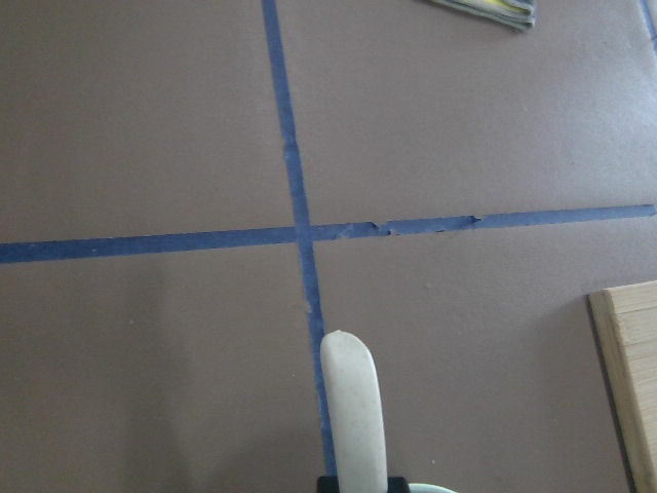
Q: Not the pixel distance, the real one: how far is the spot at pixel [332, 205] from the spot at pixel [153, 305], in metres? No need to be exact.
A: 0.12 metres
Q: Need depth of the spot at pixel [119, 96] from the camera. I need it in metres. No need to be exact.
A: 0.27 metres
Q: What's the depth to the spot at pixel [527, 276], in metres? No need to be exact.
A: 0.34 metres
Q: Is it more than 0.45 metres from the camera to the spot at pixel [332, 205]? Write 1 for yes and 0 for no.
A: 0
